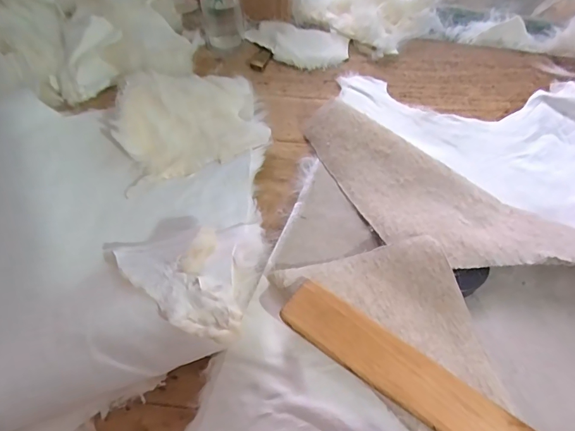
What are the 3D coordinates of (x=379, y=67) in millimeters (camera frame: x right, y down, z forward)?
(150, -240, 648)

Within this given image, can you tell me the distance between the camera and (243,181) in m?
0.490

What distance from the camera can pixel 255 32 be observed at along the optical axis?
2.185ft

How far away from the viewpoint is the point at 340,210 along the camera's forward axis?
47.6cm

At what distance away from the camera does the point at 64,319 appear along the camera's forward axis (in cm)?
37.1

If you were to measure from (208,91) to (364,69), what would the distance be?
26.6cm

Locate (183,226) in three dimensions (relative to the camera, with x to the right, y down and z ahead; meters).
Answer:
(-0.120, 0.013, 0.463)

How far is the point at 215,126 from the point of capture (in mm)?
519

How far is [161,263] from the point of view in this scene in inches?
15.31

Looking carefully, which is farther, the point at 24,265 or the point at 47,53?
the point at 47,53

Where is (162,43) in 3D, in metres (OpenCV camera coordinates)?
(-0.185, -0.255, 0.591)

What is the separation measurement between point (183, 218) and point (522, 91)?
0.559 meters

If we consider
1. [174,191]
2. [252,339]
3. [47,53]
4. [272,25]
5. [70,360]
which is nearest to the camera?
[70,360]

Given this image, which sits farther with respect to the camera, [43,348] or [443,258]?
[443,258]

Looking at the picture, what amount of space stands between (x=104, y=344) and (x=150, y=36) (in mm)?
441

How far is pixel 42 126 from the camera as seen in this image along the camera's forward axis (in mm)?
491

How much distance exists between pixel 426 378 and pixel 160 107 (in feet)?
1.411

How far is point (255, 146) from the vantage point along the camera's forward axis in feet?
1.698

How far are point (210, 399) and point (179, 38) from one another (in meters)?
0.508

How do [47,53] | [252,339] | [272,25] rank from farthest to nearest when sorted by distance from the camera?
[272,25] → [47,53] → [252,339]

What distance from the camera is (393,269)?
424 millimetres

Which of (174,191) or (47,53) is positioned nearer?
(174,191)

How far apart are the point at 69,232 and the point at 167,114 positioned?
186 mm
